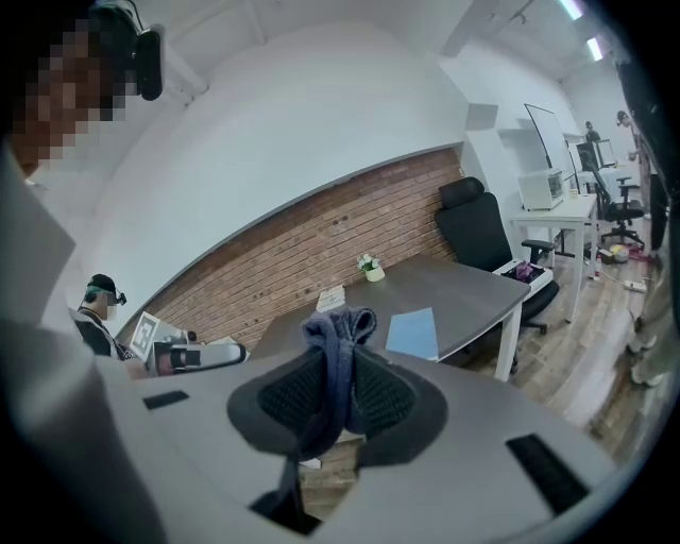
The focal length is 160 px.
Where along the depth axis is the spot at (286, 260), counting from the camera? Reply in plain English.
Estimated at 43.4 in.
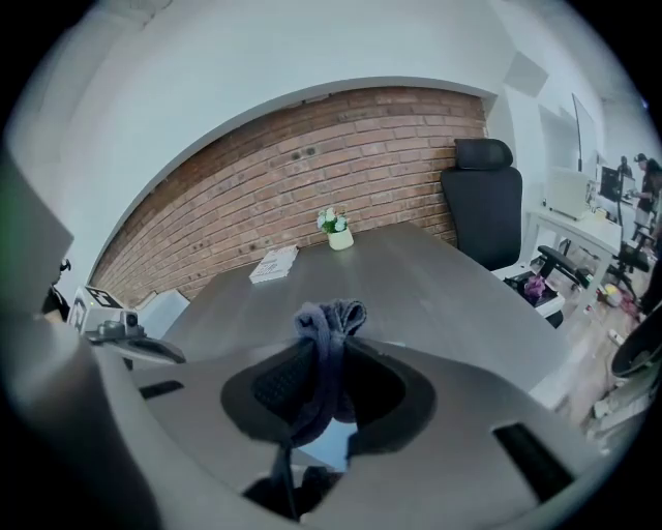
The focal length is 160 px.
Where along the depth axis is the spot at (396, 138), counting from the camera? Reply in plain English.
Estimated at 23.0 in.
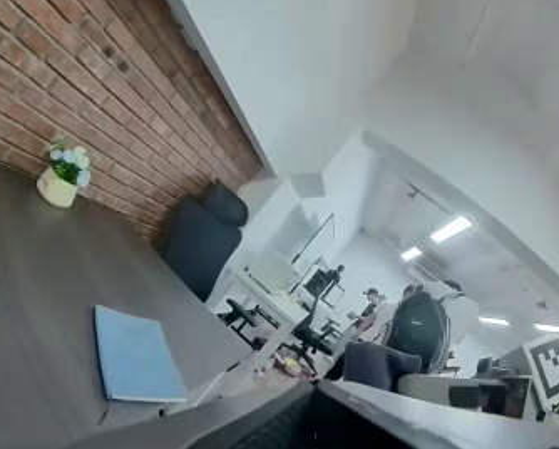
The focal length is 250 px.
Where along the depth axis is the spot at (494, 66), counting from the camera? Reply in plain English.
Estimated at 60.7 in.
